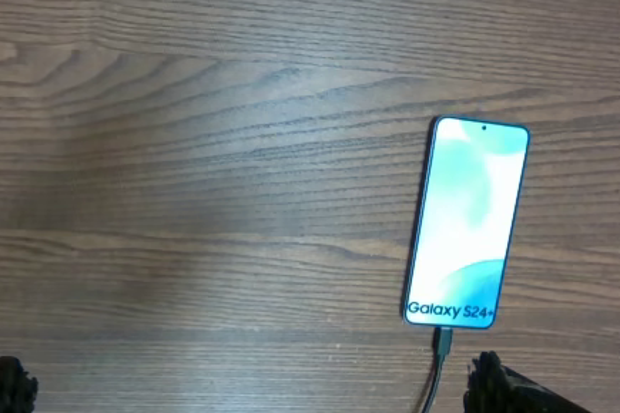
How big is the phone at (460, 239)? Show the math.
Physical size ≈ 15.4 cm
Endpoints: (445, 325), (483, 122)
Size in the image = √((483 − 445)² + (325 − 122)²) = 207 px
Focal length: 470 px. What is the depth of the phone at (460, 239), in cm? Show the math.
Depth = focal length × physical size / size in the image = 470 × 15.4 / 207 = 35.0 cm
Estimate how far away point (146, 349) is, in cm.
34.0
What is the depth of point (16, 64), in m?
0.301
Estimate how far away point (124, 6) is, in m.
0.303
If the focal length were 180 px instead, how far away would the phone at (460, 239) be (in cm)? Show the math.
Depth = focal length × physical size / size in the image = 180 × 15.4 / 207 = 13.4 cm
